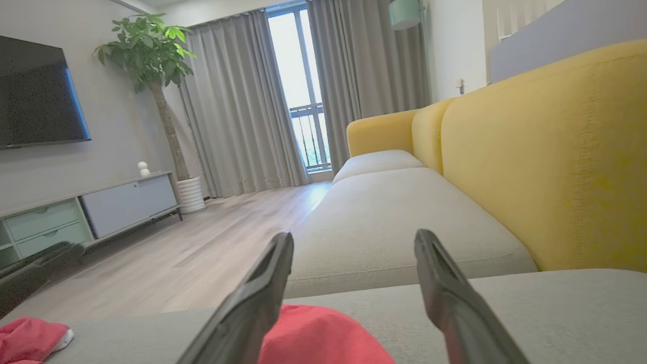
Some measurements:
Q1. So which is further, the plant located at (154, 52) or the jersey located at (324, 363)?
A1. The plant

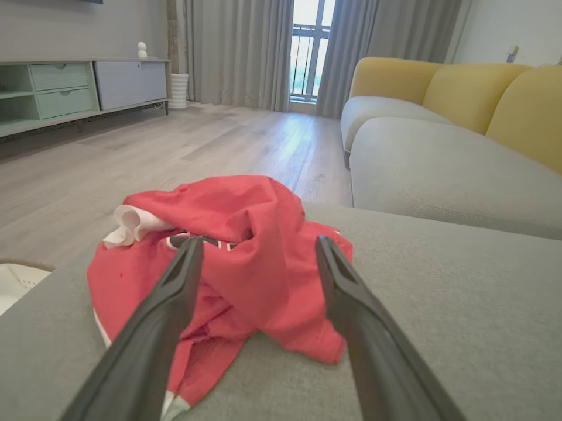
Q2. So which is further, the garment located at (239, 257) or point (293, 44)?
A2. Point (293, 44)

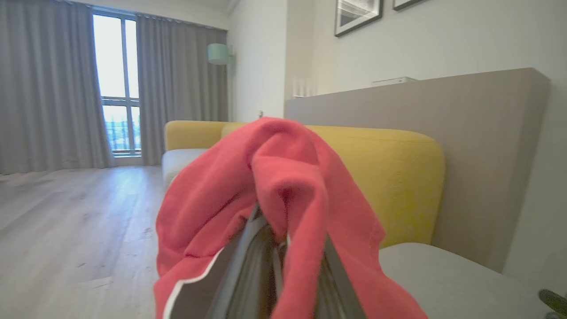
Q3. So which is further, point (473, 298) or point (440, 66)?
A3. Point (440, 66)

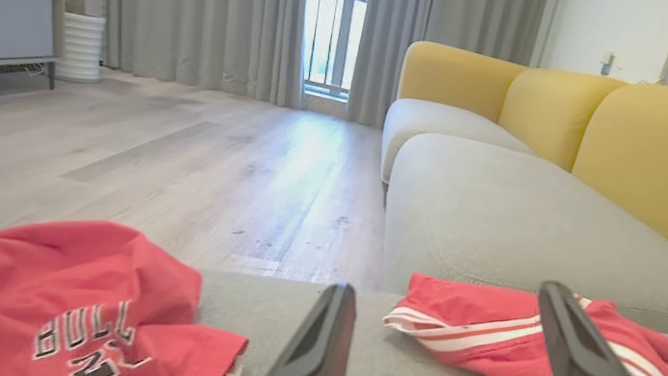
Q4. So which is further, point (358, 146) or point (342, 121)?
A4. Point (342, 121)

